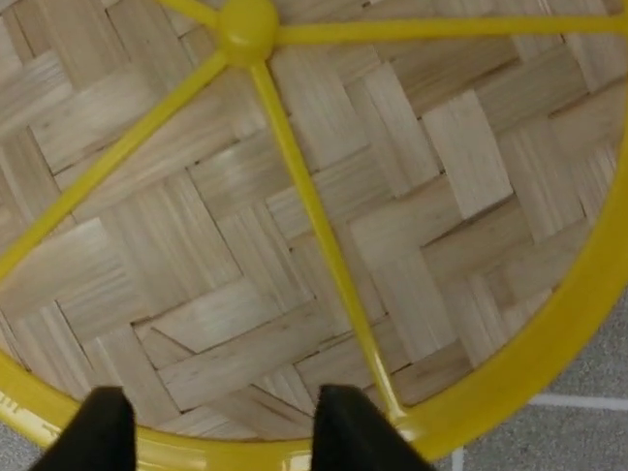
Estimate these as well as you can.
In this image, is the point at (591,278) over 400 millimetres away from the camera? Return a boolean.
false
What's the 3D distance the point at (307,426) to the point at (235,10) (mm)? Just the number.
100
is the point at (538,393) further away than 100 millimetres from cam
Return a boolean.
true
